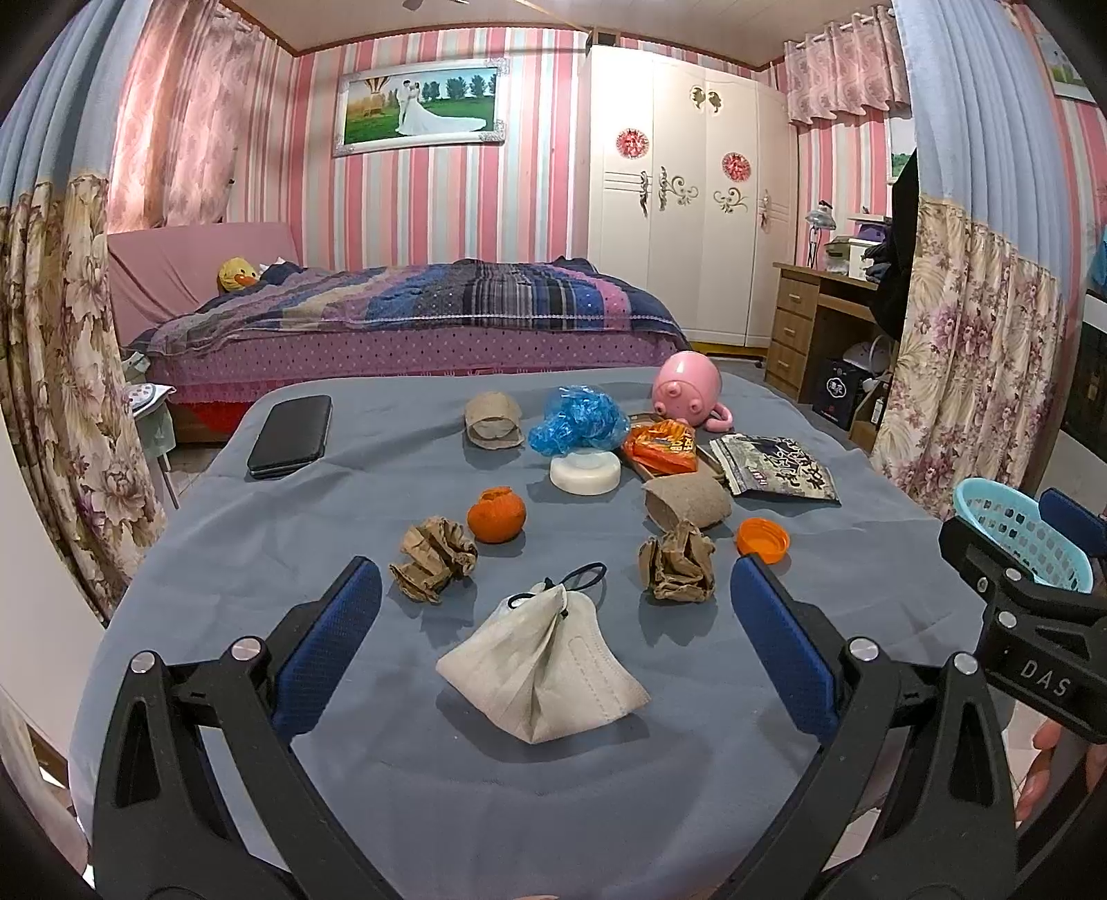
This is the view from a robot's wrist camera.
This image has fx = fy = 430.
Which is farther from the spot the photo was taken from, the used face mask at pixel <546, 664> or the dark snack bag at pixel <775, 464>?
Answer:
The dark snack bag
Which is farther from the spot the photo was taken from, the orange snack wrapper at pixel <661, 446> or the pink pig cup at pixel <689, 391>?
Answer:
The pink pig cup
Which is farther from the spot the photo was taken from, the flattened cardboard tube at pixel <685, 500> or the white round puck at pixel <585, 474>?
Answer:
The white round puck
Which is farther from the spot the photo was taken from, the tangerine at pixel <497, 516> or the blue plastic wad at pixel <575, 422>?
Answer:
The blue plastic wad
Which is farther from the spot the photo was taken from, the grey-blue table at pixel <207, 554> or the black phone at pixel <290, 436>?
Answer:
The black phone
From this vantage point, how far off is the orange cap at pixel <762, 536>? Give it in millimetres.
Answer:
About 277 millimetres
